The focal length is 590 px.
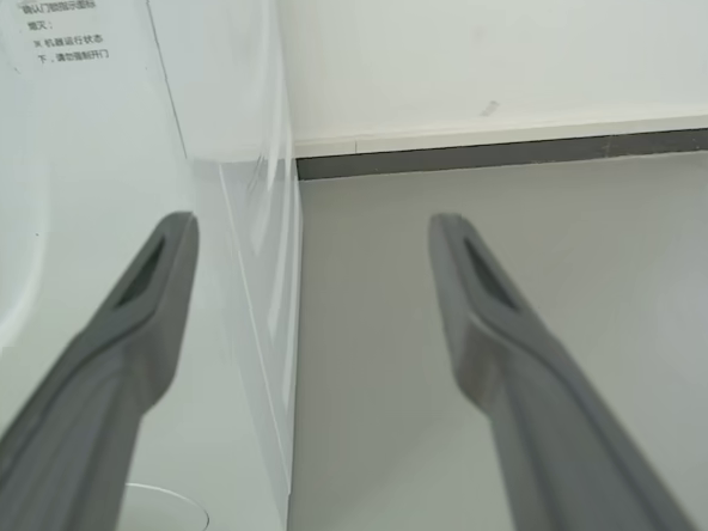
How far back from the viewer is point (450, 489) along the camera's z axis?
59.3 centimetres

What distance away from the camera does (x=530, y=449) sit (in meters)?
0.074

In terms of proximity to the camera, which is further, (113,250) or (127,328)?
(113,250)

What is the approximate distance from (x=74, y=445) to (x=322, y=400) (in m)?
0.619

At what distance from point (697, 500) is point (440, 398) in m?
0.247

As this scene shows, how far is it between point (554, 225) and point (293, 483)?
51.6 centimetres

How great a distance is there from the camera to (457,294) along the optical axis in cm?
9.7

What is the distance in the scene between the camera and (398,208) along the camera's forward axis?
3.010 feet

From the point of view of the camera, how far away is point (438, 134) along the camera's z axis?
929 mm

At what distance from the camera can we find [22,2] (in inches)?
8.18

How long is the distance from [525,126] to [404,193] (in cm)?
21.3

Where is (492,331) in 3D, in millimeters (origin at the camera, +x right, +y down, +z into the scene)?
(20, 9, 87)

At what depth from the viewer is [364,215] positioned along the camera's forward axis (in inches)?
35.78

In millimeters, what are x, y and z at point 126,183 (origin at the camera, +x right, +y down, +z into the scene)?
(-108, -39, 268)

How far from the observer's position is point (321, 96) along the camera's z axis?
0.897 metres

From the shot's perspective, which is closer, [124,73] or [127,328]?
[127,328]

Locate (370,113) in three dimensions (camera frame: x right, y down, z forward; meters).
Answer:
(0.025, -0.243, 0.914)

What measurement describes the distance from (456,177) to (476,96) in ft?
0.455

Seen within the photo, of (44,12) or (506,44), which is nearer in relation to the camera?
(44,12)

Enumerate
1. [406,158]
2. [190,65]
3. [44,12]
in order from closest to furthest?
[44,12] < [190,65] < [406,158]

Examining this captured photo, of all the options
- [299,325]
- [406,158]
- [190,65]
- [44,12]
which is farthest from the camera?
[406,158]

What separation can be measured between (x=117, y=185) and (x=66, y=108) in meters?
0.044

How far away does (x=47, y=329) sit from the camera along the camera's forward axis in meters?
0.333
